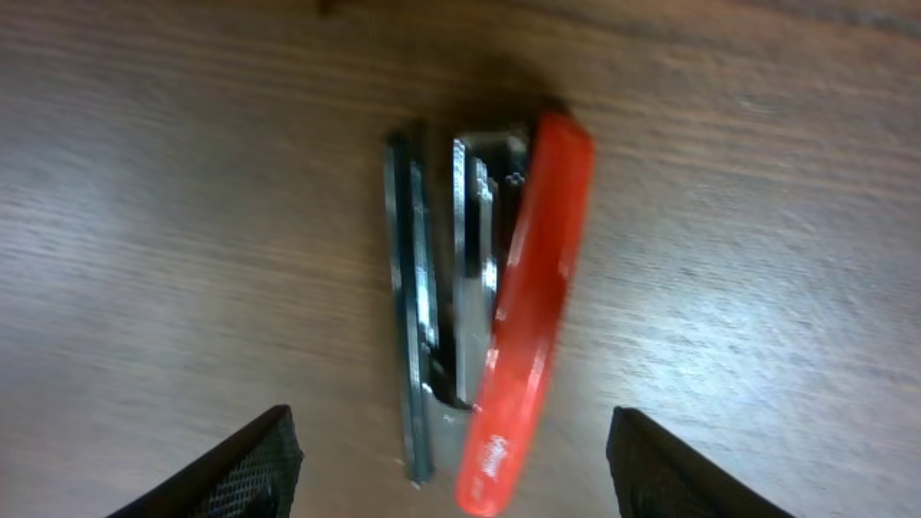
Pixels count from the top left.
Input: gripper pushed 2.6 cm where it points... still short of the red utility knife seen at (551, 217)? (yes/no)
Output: No.
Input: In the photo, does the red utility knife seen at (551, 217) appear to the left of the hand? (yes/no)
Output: No.
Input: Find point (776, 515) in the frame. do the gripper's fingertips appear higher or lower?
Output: Higher.
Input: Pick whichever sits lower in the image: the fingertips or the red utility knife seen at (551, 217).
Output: The fingertips.
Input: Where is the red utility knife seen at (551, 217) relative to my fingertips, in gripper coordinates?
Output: Right by 1.8 cm / up by 4.1 cm / forward by 1.3 cm.
